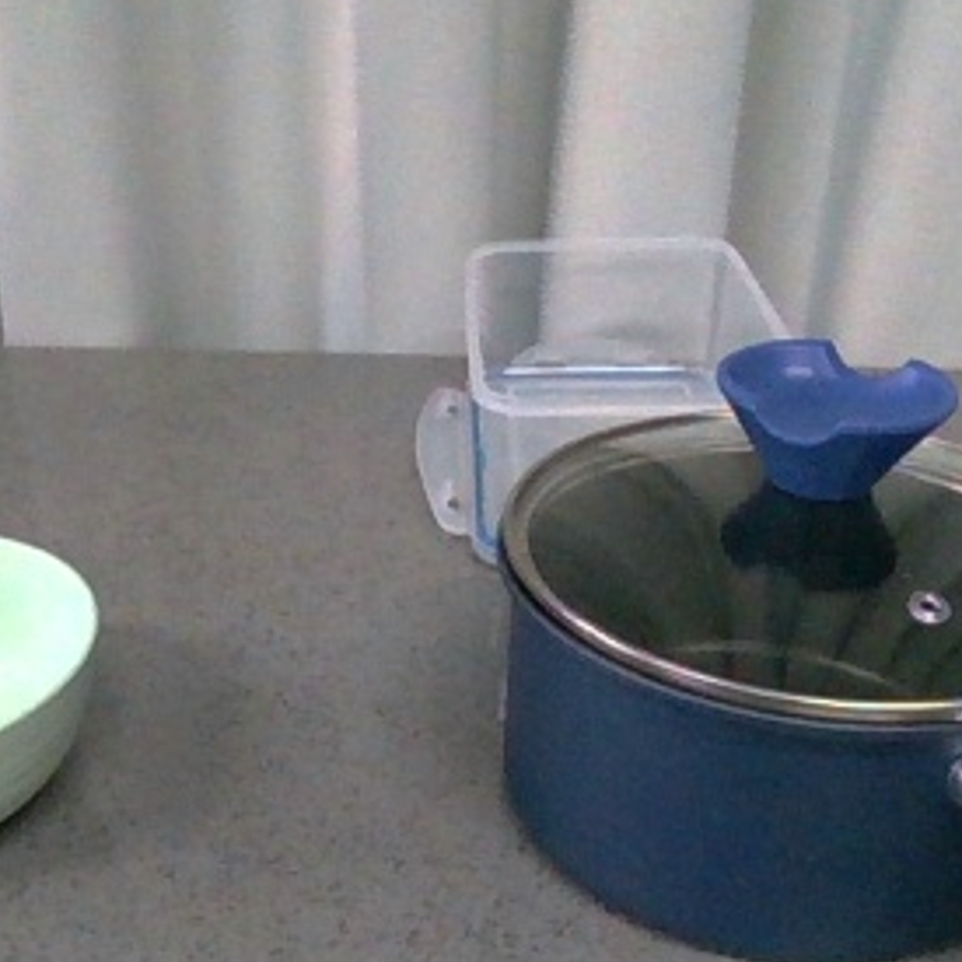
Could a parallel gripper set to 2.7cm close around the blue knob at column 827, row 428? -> No
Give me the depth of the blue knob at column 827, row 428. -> 35.4cm
